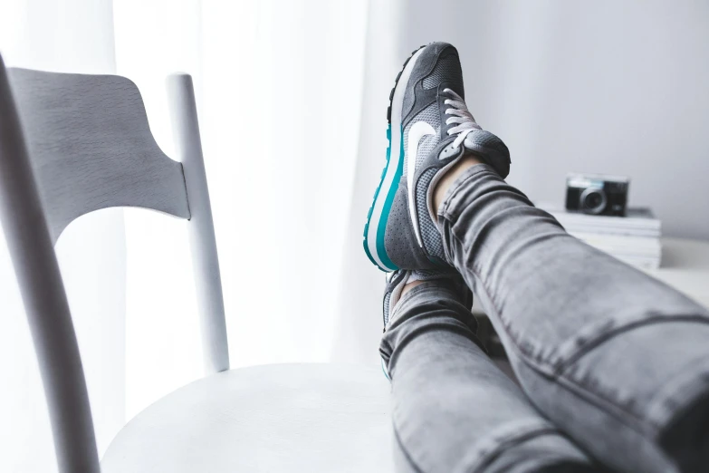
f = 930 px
Report the depth value at the teal sneaker sole at pixel column 388, row 173. No need to be exact. Tell me briefly.

It's roughly 107 centimeters from the lens.

the depth at the mesh shoe upper at pixel column 424, row 159? No need to be exact. Tell me briefly.

Roughly 100 centimeters.

If you measured straight from the mesh shoe upper at pixel column 424, row 159 to the rubber outsole at pixel column 387, row 164 with a ruler, what would you get? No need to be exact. Tell me briefly.

The distance is about 10 centimeters.

